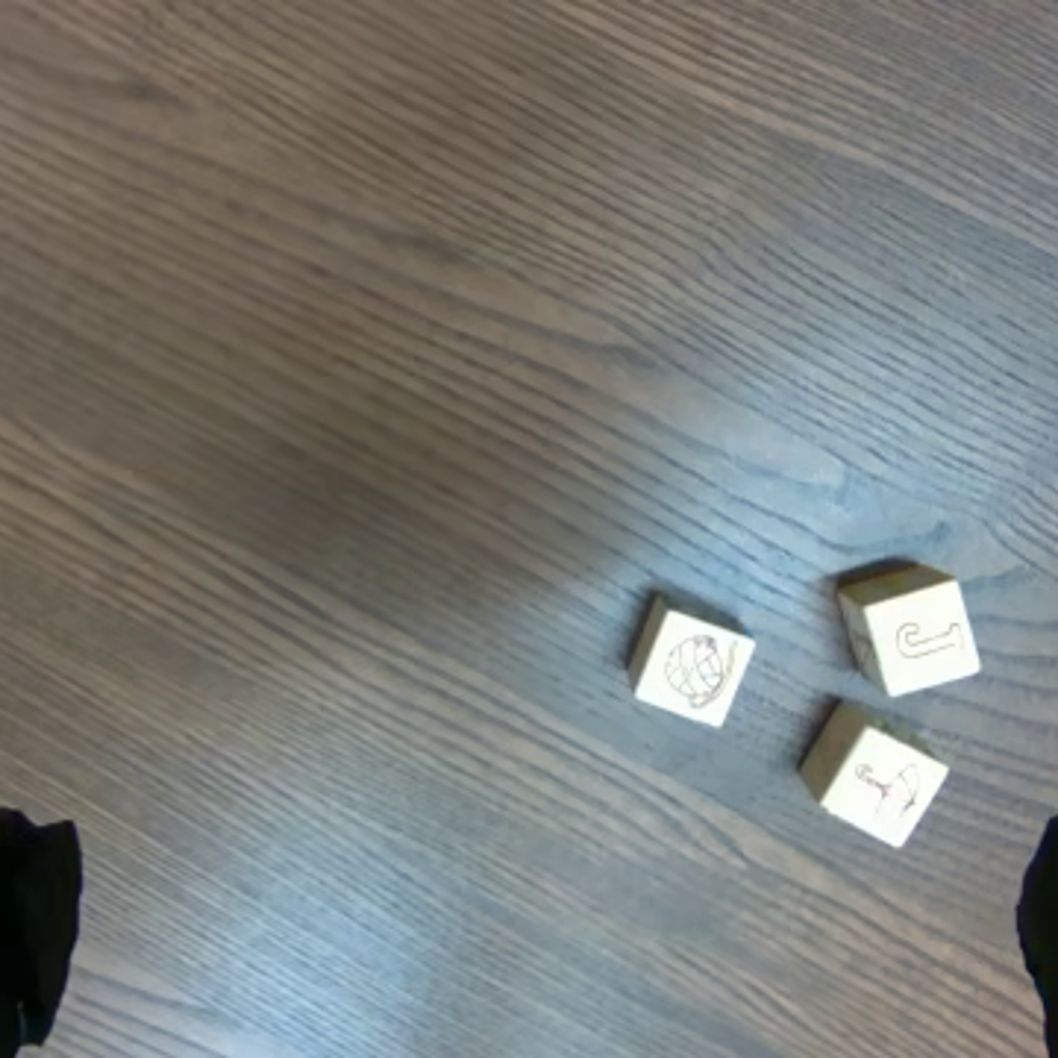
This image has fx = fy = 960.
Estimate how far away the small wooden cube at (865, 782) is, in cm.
29.7
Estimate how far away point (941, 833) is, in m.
0.328
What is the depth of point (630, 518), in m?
0.320
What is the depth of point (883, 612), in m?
0.289
